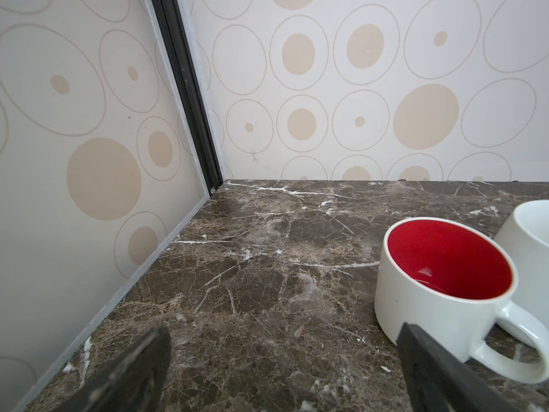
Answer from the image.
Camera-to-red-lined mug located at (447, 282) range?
Roughly 21.0 cm from the viewpoint.

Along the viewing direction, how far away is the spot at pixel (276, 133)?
Approximately 48.5 cm.

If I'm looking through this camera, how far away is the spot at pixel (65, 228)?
Approximately 28.2 cm.

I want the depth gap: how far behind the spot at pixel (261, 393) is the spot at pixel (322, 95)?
Just about 24.4 cm.

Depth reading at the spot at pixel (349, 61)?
39.2 cm.

